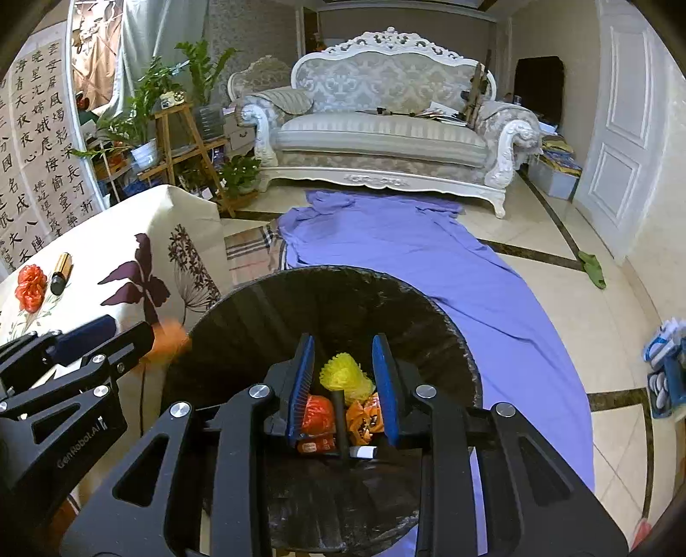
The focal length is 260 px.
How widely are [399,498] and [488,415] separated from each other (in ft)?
0.454

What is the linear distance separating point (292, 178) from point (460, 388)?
166.9cm

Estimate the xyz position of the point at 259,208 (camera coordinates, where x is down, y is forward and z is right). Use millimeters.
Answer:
(-427, 1556, -528)

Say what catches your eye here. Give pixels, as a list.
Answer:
- black stick (341, 424)

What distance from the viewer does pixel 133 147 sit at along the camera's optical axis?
94.7 centimetres

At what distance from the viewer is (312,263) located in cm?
112.9

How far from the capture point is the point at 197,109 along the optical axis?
3.410 feet

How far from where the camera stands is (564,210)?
1580mm

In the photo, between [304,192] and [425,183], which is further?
[304,192]

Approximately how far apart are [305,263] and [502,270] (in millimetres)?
893

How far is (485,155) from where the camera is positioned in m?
1.207

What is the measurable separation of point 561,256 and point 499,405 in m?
1.643

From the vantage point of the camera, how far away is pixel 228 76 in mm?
2277

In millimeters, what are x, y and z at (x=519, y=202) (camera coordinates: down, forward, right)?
(-556, 1608, 1307)

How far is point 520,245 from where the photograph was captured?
1.222m

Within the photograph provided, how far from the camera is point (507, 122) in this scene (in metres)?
1.068

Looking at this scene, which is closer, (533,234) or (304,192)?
(533,234)
